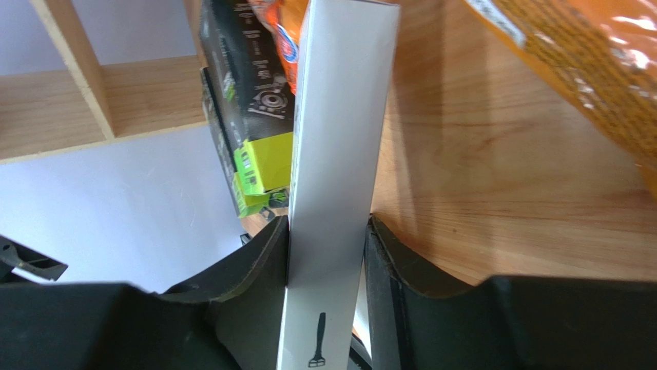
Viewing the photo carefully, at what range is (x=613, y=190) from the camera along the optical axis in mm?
96

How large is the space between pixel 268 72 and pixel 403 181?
0.528ft

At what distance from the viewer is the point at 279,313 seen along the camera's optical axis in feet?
0.383

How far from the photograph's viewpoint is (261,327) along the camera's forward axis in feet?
0.281

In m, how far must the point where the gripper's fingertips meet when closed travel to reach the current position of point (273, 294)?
0.051

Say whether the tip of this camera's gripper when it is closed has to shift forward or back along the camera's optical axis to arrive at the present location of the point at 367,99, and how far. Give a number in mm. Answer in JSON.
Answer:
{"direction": "back", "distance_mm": 35}

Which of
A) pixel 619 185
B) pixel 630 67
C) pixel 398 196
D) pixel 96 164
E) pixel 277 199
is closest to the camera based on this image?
pixel 630 67

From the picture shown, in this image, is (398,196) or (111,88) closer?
(398,196)

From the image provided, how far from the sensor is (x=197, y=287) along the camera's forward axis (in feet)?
0.232

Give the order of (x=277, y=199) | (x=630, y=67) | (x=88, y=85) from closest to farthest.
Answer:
(x=630, y=67)
(x=277, y=199)
(x=88, y=85)

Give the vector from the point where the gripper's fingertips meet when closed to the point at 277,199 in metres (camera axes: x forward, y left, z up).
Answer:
(0.184, 0.047, 0.002)

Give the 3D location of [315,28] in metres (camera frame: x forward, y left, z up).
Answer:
(0.106, 0.003, 0.050)

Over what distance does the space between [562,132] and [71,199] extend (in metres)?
0.922

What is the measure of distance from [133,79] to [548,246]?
2.596 ft

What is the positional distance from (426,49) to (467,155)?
50 millimetres

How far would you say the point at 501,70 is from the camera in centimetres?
11.7

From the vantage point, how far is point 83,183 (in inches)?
29.73

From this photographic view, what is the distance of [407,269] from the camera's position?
0.084 m

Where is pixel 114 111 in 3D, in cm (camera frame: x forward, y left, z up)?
(64.6, 41.3, 14.1)

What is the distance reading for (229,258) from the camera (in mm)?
95

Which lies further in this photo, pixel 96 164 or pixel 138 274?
pixel 138 274

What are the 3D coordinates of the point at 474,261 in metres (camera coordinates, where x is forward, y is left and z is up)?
(0.154, -0.070, -0.036)

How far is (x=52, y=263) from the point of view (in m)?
0.413

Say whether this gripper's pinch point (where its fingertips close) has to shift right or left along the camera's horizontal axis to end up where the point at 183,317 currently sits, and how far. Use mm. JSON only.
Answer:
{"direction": "left", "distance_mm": 20}

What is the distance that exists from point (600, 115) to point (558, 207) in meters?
0.042

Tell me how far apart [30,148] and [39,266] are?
305mm

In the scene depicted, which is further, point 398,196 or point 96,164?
point 96,164
